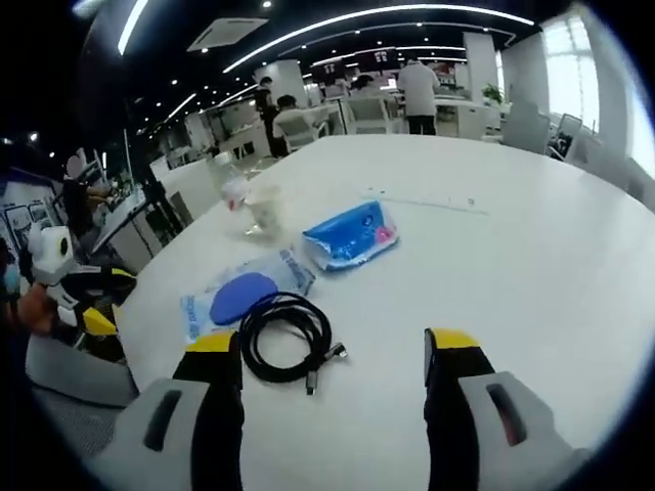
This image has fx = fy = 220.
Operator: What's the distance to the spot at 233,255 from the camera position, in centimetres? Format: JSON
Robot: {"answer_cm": 39.3}
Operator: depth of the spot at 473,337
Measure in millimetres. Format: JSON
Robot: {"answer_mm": 183}
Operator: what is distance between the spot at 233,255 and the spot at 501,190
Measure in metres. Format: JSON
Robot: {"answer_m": 0.610}
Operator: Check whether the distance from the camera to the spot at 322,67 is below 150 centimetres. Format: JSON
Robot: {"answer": false}
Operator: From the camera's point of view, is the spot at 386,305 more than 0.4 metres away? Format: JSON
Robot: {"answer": false}
